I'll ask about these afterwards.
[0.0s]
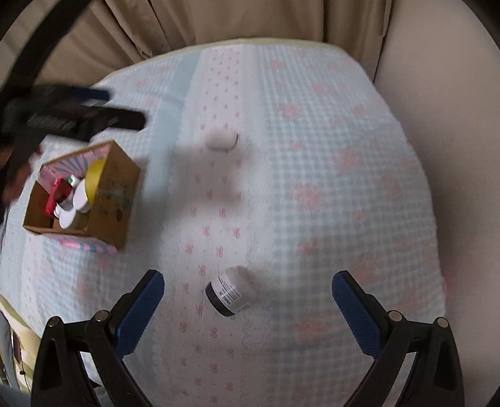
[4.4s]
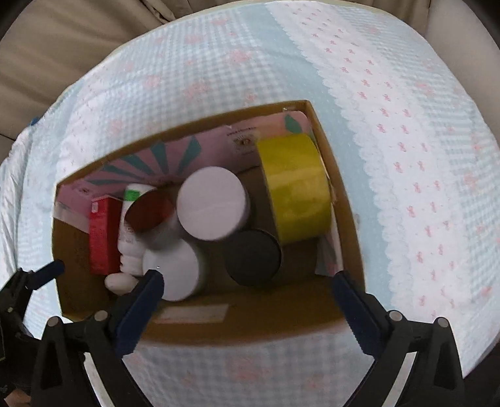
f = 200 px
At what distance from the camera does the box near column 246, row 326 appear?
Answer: Approximately 0.117 m.
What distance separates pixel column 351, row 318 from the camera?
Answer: That's 0.074 m.
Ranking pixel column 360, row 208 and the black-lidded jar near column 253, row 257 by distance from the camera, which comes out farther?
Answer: Pixel column 360, row 208.
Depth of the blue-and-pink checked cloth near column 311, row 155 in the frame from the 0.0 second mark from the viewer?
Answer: Depth: 0.318 m.
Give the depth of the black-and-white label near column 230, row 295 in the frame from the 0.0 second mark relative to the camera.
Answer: Looks like 0.208 m.
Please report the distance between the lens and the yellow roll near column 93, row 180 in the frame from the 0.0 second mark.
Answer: 0.241 m from the camera.
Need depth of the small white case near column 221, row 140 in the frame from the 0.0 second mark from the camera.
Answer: About 0.347 m from the camera.
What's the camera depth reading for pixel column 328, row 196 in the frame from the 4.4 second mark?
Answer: Close to 0.125 m.
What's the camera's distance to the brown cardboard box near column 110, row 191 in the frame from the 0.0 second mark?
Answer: Approximately 0.257 m.
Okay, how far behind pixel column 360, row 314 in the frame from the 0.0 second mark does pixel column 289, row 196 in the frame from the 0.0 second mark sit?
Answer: Estimated 0.225 m.
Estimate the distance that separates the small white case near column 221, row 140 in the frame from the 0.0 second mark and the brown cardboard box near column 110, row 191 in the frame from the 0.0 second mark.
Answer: Somewhere around 0.211 m.
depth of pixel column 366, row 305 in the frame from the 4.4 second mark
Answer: Around 0.067 m.
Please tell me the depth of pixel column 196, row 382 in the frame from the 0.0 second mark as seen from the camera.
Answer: About 0.191 m.
